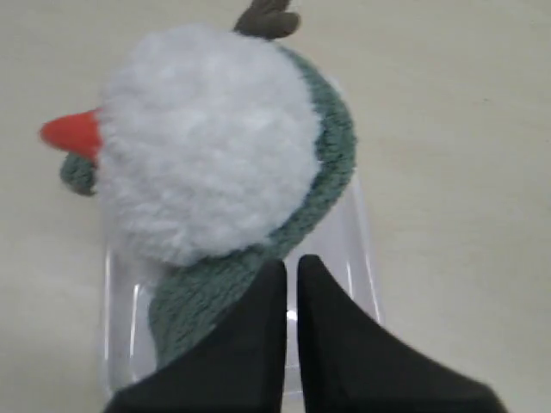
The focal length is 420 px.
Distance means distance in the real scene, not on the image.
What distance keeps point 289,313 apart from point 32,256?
190 mm

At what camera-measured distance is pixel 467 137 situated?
0.40m

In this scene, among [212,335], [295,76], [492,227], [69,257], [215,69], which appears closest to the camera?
[212,335]

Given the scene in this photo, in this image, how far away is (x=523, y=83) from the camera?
427 mm

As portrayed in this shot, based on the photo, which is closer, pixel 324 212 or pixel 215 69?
pixel 215 69

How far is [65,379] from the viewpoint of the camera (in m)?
0.28

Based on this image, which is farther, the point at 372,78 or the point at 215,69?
the point at 372,78

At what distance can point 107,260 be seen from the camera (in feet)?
1.02

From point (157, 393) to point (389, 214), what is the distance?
0.32 meters

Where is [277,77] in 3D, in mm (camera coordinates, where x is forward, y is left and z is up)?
(179, -1, 48)

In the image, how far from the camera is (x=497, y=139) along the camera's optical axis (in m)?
0.40

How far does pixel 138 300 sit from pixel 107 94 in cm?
18.4

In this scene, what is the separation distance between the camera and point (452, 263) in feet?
1.13

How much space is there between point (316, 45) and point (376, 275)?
0.749 ft

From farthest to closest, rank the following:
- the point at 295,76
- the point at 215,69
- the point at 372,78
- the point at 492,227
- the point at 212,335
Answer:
the point at 372,78, the point at 492,227, the point at 295,76, the point at 215,69, the point at 212,335

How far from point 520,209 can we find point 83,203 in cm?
36.2

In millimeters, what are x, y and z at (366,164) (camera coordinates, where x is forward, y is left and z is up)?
(371, -80, 22)

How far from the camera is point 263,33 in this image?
227 millimetres

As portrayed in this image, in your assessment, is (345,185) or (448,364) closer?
(345,185)

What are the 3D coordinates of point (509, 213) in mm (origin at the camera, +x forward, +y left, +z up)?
(369, -202, -21)

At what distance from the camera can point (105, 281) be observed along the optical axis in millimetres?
307

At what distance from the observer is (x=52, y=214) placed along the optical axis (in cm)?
32.0

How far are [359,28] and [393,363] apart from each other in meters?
0.42
